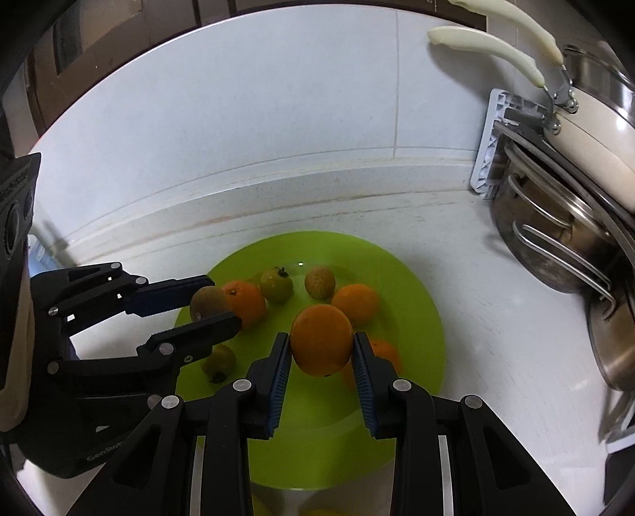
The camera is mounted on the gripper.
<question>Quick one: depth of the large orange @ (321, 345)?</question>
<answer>around 0.11m</answer>
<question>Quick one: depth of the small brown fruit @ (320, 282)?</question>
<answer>around 0.20m</answer>
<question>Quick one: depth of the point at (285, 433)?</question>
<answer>around 0.14m</answer>
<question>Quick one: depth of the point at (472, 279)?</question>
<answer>around 0.21m</answer>
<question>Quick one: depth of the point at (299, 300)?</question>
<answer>around 0.21m</answer>
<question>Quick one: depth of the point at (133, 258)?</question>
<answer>around 0.28m</answer>
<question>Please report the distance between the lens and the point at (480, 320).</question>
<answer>around 0.19m</answer>
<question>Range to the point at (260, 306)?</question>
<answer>around 0.19m</answer>
